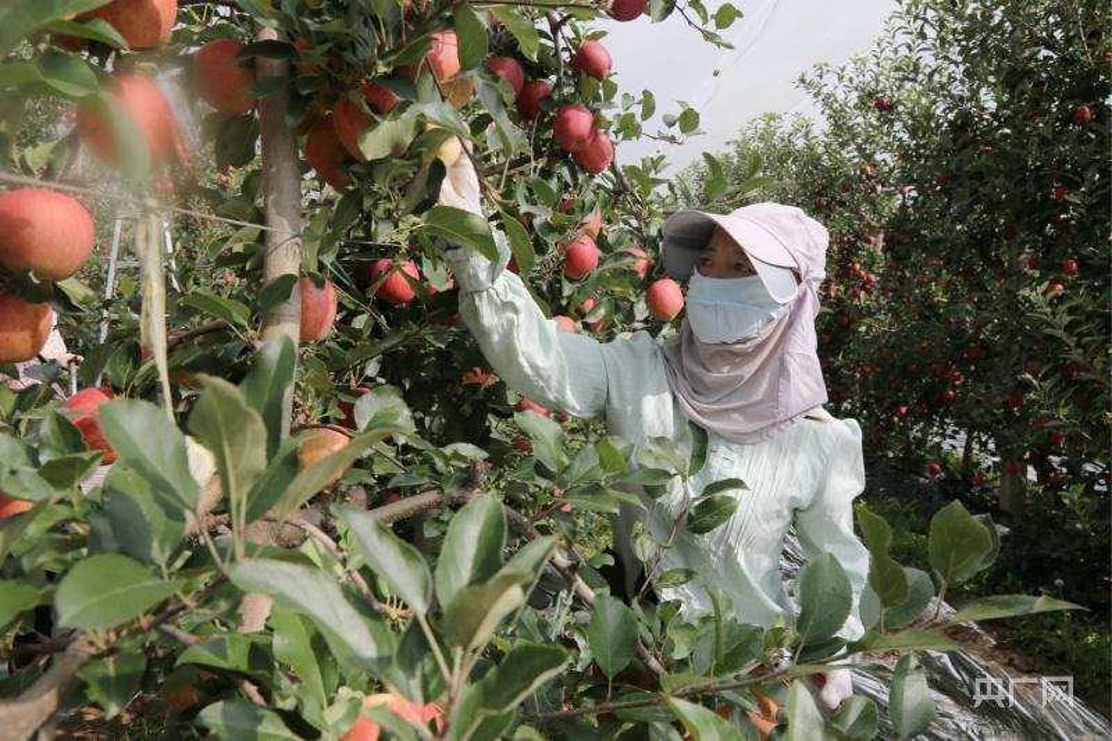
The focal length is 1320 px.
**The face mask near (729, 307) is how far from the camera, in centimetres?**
That's 223.1 centimetres.

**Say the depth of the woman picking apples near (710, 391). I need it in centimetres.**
228.8 centimetres, roughly.

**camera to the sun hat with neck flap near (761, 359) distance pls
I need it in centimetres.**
Around 228.2 centimetres.

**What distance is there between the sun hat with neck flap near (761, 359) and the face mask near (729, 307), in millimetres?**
approx 118 millimetres

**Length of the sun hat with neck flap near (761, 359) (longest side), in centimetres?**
I'd say 41.1 centimetres.

